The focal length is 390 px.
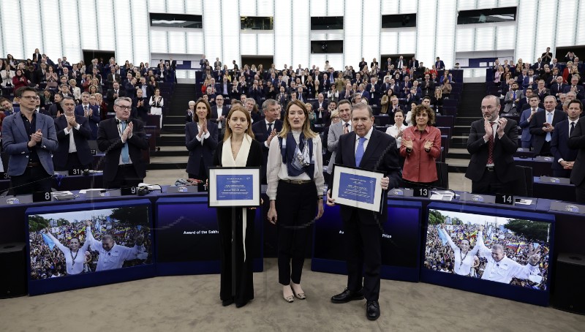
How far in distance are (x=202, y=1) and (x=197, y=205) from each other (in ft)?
65.6

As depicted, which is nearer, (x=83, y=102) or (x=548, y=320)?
(x=548, y=320)

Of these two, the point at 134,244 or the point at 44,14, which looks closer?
the point at 134,244

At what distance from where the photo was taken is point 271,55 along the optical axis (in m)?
22.0

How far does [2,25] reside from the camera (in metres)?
18.1

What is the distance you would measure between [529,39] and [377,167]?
68.2 ft

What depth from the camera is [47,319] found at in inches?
107

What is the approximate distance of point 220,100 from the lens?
6.55m

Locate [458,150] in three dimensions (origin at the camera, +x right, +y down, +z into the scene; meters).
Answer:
(4.34, -0.41, 10.10)

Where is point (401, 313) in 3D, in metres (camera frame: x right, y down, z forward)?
(0.80, 1.08, 2.84)

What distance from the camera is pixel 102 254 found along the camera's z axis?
3258mm

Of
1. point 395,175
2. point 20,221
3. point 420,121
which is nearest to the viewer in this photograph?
point 395,175

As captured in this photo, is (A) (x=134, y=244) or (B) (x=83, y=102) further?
(B) (x=83, y=102)

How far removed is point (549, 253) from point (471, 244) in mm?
535

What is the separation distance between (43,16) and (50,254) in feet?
67.1

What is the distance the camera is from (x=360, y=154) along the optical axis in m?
2.80

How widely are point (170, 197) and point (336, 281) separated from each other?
1.67 m

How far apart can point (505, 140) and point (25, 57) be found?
22304 mm

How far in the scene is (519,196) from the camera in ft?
12.0

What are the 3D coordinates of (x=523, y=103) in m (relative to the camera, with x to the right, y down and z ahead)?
(5.63, -1.52, 9.39)

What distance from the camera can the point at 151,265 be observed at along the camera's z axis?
11.3ft

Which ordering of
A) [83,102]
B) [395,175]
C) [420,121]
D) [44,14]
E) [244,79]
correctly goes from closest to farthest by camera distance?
[395,175] → [420,121] → [83,102] → [244,79] → [44,14]

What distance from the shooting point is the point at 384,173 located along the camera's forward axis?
268 cm
